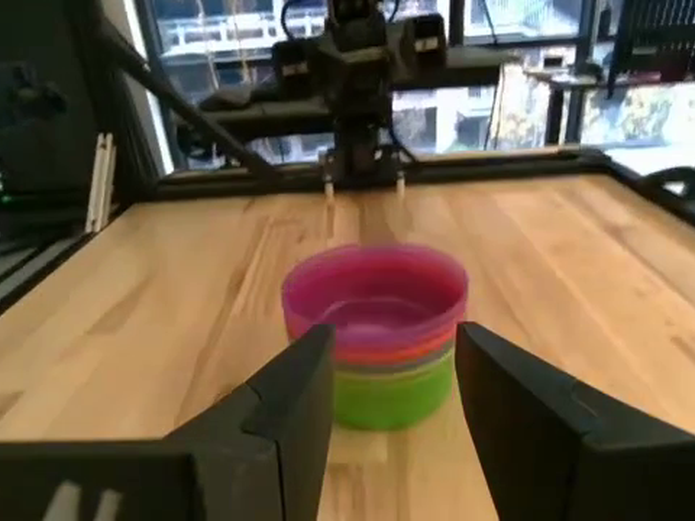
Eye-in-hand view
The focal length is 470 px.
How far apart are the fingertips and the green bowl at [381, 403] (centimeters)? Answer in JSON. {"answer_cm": 18.3}
